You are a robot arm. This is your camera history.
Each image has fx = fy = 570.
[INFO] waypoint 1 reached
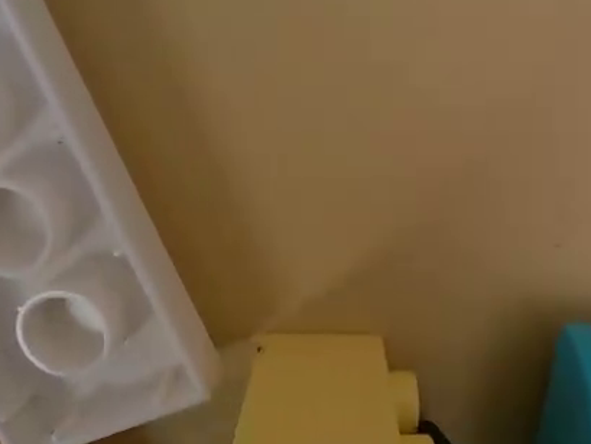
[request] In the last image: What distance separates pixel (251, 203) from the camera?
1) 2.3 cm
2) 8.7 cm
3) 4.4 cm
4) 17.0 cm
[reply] 2
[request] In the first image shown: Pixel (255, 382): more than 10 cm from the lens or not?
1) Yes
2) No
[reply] 2
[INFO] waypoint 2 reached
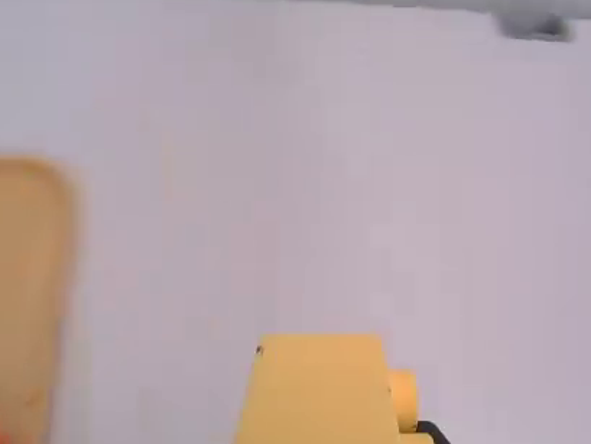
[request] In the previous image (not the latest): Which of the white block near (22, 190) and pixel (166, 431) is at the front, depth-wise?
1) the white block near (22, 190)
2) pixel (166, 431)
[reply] 1
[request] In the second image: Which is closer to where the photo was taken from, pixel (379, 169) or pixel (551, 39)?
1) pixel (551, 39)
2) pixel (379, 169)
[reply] 2
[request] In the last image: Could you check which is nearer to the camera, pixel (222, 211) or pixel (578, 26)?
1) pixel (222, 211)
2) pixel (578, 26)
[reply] 1
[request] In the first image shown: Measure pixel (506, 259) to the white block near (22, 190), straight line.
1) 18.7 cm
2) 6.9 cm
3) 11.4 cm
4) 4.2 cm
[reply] 2
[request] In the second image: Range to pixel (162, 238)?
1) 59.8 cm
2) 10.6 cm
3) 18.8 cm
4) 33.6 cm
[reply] 4
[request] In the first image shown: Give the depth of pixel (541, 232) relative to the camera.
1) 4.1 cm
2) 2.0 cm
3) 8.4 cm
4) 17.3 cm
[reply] 3
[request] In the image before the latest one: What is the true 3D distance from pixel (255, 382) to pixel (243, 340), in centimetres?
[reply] 1.7 cm
